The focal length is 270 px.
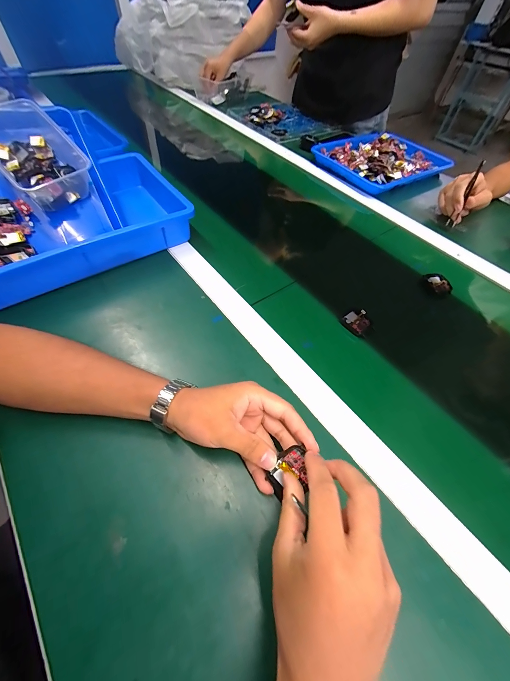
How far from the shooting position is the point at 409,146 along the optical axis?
0.74 metres

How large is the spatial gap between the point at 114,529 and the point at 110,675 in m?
0.09

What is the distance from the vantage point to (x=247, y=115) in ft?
2.68

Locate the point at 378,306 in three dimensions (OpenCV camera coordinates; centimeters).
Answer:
(60.9, -16.9, 130.6)

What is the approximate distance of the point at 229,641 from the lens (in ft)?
0.69

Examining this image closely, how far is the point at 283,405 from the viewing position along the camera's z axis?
248 millimetres

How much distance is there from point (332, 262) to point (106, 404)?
4.108ft

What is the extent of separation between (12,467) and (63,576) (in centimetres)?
12.3

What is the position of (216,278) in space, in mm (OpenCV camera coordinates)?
(-62, -99, 425)

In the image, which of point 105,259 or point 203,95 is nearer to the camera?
point 105,259

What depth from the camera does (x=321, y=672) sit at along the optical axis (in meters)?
0.15

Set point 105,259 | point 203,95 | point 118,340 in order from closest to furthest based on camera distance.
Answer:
1. point 118,340
2. point 105,259
3. point 203,95

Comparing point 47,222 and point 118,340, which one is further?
point 47,222

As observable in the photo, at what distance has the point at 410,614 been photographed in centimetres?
22.7

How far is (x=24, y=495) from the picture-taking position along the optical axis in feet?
0.86

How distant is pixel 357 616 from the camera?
14.5cm

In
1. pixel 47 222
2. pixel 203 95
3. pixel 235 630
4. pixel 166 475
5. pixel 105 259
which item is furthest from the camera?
pixel 203 95

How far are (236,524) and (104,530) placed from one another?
0.403ft

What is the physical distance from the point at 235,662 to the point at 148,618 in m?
0.08

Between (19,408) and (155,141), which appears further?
(155,141)

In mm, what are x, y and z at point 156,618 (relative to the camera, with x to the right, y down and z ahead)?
(-81, 228, 217)

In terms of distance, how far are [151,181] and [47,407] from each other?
46.0cm

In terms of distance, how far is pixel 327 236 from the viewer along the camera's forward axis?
1225 mm
